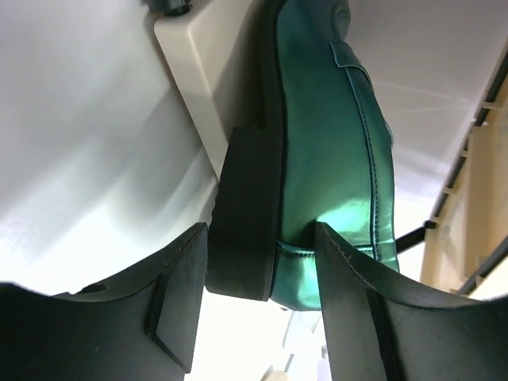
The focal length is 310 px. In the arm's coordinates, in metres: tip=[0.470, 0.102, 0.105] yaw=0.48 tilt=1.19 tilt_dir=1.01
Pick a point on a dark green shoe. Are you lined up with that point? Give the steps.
Dark green shoe: pixel (318, 164)
Where the gripper would land if it went straight down: (260, 230)
Error right in the picture ≈ 0.028 m
Error up in the picture ≈ 0.027 m
Picture right, in the arm's axes = (cos(yaw), sin(yaw)) = (cos(0.48), sin(0.48)) = (0.887, 0.462)
Picture up, in the arm's axes = (-sin(yaw), cos(yaw)) = (-0.462, 0.887)
Move = error right × picture right + error up × picture up = 0.028 × (0.887, 0.462) + 0.027 × (-0.462, 0.887) = (0.012, 0.037) m
Goal = tip + move = (0.470, 0.102) + (0.012, 0.037) = (0.482, 0.139) m
Length of the move = √(0.012² + 0.037²) = 0.039 m
Lined up (within 0.02 m)? 0.039 ≥ 0.02, so no
